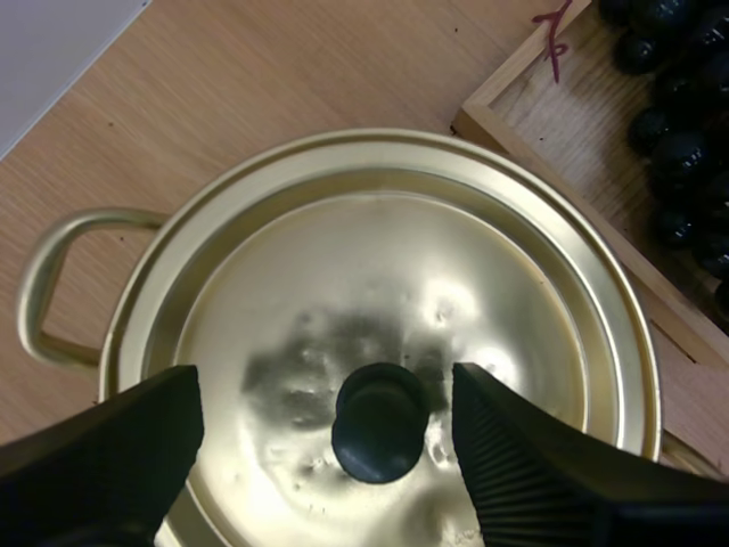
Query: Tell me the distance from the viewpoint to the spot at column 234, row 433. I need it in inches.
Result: 5.5 in.
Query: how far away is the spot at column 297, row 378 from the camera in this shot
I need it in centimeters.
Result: 13.6 cm.
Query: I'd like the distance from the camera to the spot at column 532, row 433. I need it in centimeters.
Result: 7.3 cm.
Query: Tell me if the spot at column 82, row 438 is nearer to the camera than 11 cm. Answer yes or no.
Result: Yes.
